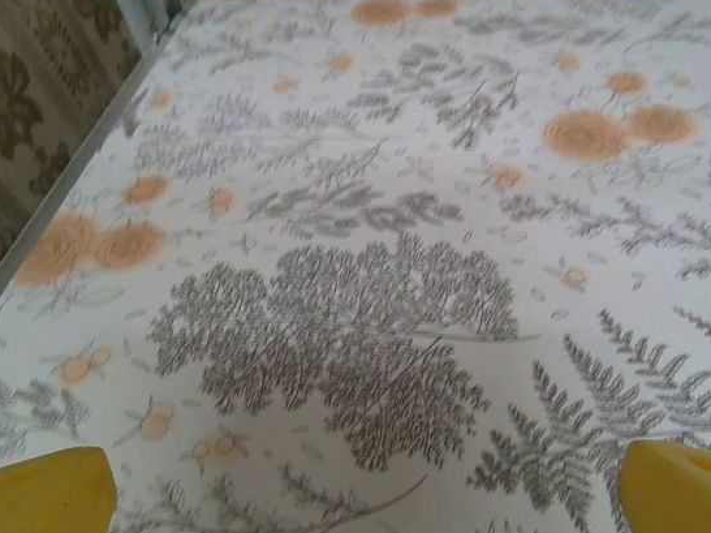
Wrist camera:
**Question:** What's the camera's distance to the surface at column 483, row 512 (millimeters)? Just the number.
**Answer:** 166

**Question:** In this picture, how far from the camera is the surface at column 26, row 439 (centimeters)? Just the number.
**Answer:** 19.7

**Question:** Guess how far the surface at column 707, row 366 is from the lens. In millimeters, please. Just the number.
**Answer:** 188

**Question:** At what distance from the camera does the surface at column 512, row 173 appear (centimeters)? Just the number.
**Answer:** 25.8

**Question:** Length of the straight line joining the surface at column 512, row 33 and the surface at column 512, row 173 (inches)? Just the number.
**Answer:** 5.3

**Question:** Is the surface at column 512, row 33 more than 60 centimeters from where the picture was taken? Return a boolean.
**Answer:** False

